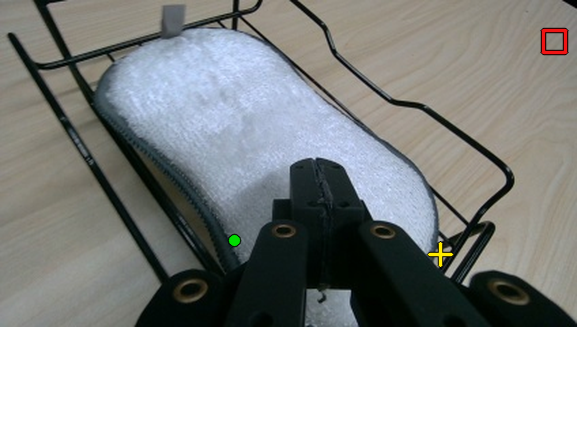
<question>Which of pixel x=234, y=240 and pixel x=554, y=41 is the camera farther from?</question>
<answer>Pixel x=554, y=41 is the farther one.</answer>
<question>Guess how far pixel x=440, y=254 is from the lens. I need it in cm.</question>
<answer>Somewhere near 17.1 cm.</answer>
